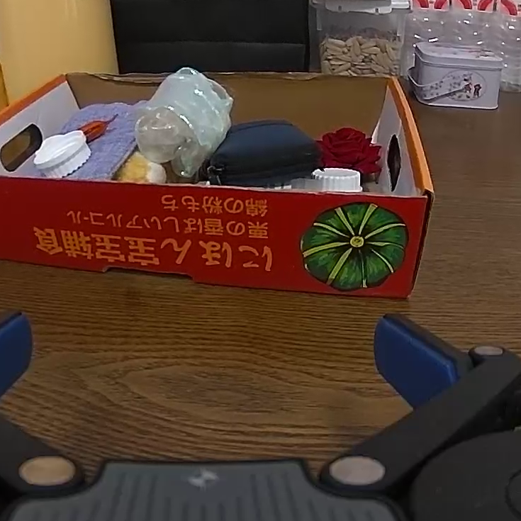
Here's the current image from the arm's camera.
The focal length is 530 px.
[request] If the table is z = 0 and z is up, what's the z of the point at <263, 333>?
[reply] 0.0 centimetres
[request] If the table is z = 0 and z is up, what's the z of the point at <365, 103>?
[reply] 4.6 centimetres
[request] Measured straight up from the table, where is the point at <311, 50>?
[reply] 5.2 centimetres
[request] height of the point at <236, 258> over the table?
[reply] 2.5 centimetres
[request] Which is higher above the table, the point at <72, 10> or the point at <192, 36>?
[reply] the point at <72, 10>
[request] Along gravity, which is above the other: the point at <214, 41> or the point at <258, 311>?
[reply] the point at <214, 41>
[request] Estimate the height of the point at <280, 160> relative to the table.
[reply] 6.4 centimetres
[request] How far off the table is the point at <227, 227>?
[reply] 4.6 centimetres
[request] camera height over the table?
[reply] 20.0 centimetres
